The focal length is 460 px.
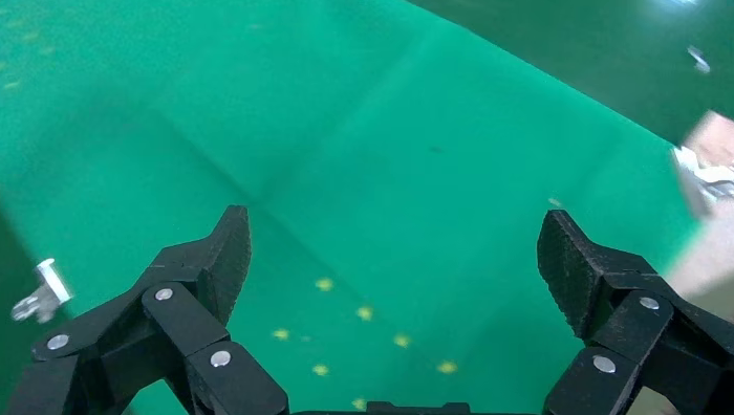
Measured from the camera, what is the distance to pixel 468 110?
1.719ft

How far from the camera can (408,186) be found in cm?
51.7

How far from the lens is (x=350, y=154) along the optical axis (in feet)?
1.806

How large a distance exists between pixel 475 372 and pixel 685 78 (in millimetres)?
369

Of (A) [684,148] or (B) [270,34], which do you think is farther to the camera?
(B) [270,34]

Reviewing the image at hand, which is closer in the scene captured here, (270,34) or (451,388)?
(451,388)

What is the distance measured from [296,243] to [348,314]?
0.348ft

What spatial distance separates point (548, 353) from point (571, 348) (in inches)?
0.83

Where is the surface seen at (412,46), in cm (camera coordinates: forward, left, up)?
(57.0, -5.7, 20.3)

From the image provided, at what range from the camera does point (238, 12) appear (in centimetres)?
67.1

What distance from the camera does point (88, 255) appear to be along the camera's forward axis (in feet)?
2.045

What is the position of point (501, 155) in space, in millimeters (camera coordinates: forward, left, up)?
(498, -147, 57)

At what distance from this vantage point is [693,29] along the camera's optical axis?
18.65 inches

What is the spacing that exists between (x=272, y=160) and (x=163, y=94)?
0.226 metres

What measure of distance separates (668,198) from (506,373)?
22.9 centimetres

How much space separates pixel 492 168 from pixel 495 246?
8.8cm

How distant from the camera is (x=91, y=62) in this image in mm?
732

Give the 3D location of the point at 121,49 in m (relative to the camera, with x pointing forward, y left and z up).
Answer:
(0.721, 0.393, 0.252)

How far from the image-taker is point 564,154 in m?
0.477

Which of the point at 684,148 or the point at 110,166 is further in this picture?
the point at 110,166

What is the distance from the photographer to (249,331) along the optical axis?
1.713ft
